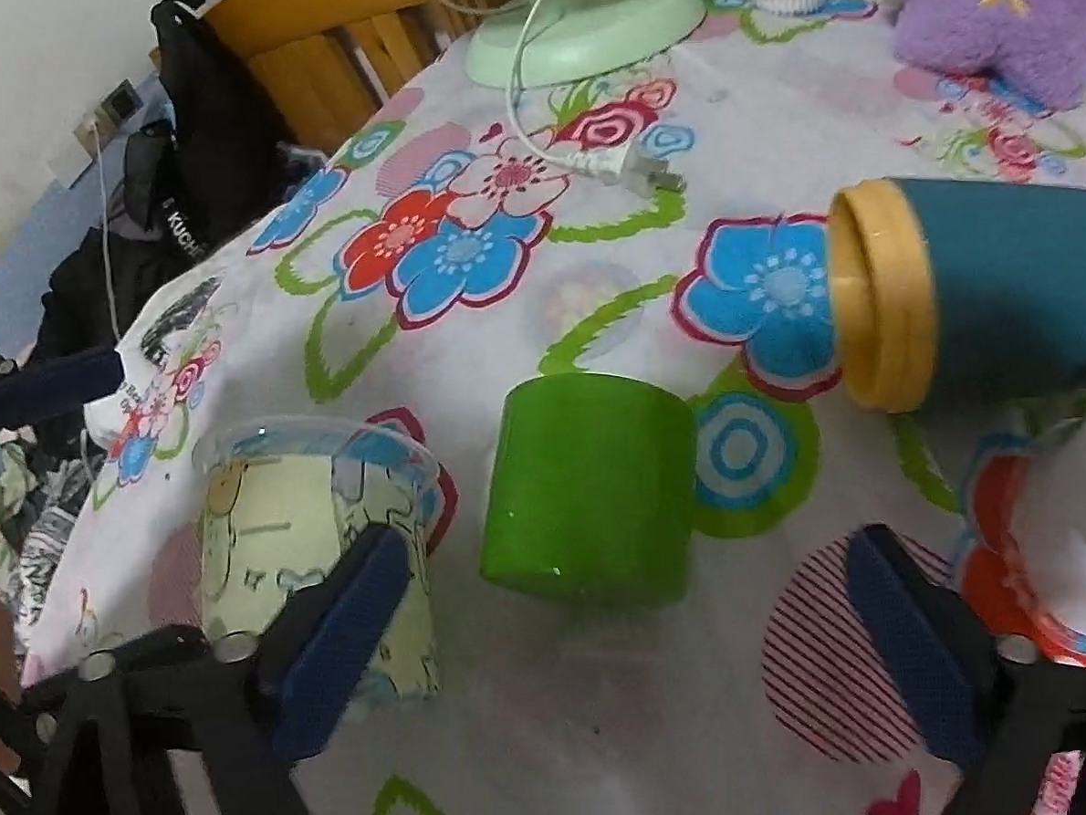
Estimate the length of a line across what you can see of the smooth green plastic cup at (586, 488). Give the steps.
Actual span ≈ 4.7 cm
Opposite edges: (493, 476), (693, 502)
Apparent span = √((693 - 493)² + (502 - 476)²) = 202 px
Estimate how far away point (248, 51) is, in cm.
59.3
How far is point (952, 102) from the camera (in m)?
0.228
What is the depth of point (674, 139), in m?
0.248
